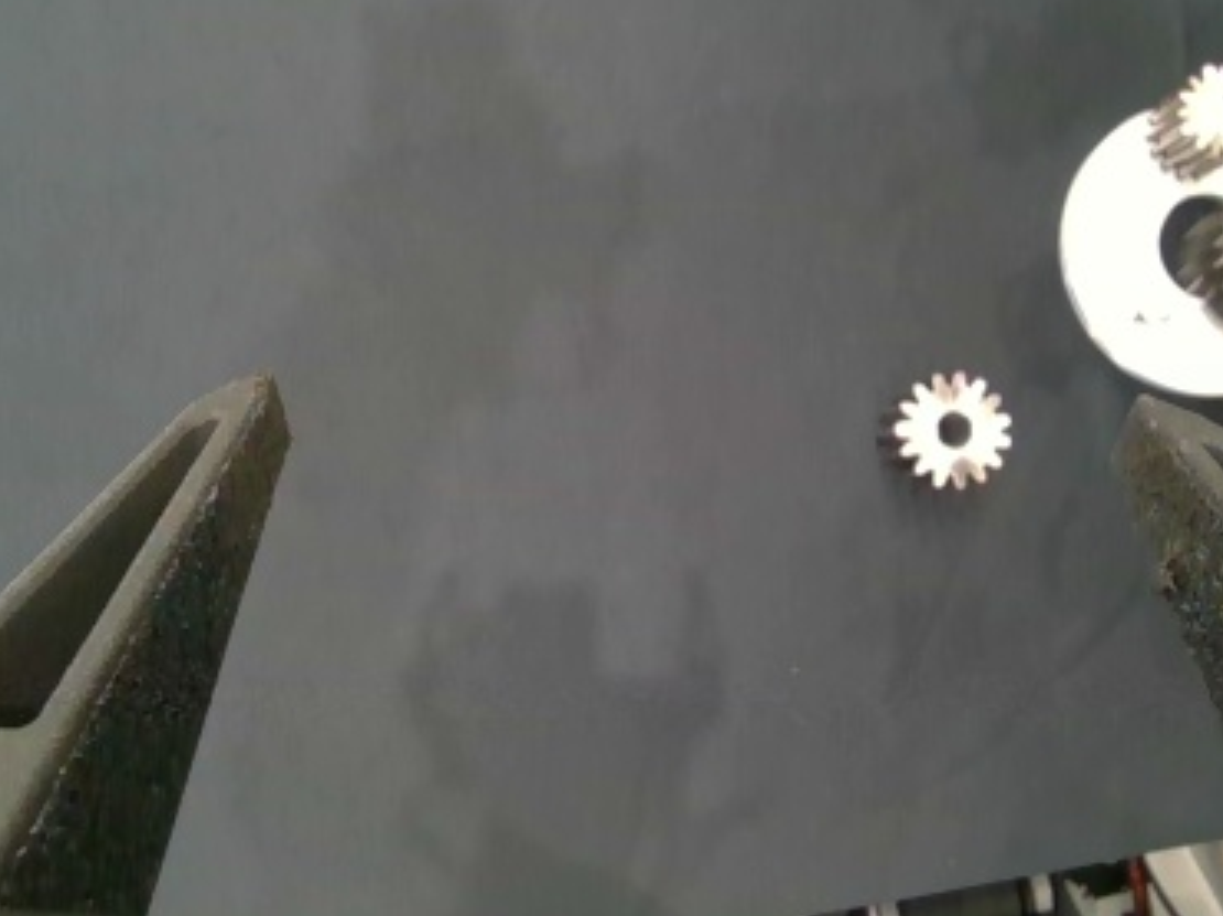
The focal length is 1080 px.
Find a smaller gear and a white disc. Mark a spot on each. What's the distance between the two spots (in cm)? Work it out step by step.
Smaller gear: at (950, 428), depth ≈ 46.9 cm
White disc: at (1204, 358), depth ≈ 49.9 cm
Difference in the image plane ≈ 13.4 cm
Depth difference = 49.9 − 46.9 = 3.0 cm
Distance = √(difference in the image plane² + depth difference²) = √(13.4² + 3.0²) = 13.7 cm
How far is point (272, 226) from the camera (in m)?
0.479
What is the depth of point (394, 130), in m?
0.486
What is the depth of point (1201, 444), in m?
0.114
